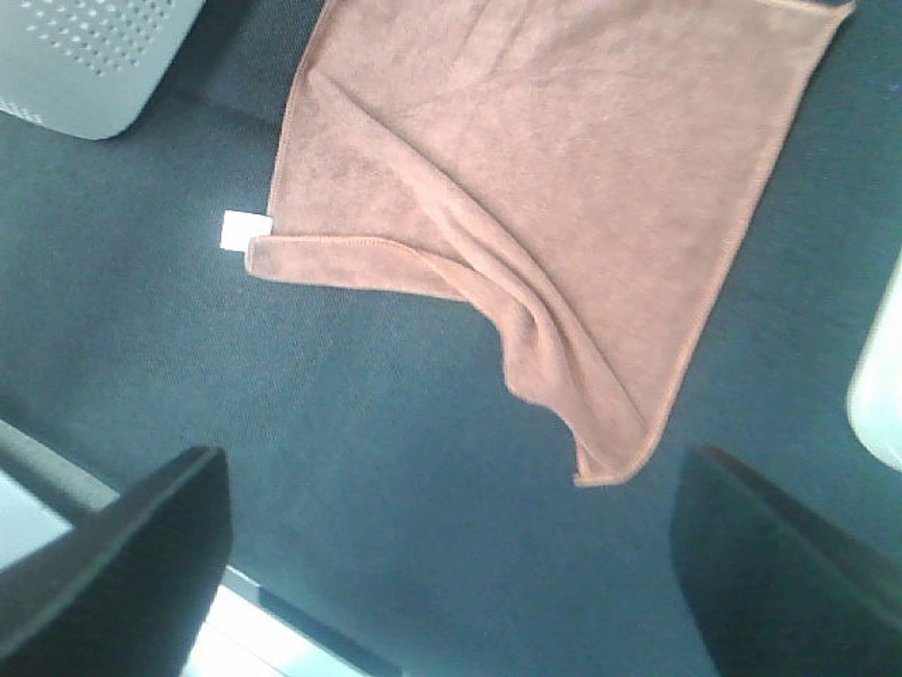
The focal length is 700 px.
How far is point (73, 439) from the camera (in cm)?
52.4
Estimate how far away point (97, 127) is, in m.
0.53
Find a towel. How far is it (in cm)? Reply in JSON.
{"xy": [564, 157], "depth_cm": 46.8}
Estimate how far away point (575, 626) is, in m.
0.42
